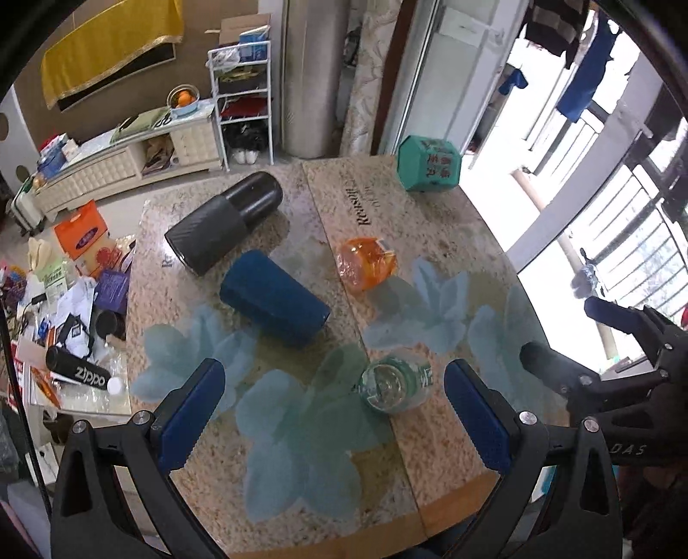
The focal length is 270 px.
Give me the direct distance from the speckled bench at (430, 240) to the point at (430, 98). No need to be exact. 137cm
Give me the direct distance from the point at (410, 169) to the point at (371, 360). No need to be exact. 34cm
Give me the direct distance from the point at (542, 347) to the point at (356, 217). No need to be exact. 35cm
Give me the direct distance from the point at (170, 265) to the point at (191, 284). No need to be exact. 6cm
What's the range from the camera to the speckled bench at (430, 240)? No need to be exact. 42cm
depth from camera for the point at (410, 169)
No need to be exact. 43cm
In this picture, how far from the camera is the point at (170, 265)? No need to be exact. 34cm
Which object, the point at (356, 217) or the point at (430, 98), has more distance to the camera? the point at (430, 98)
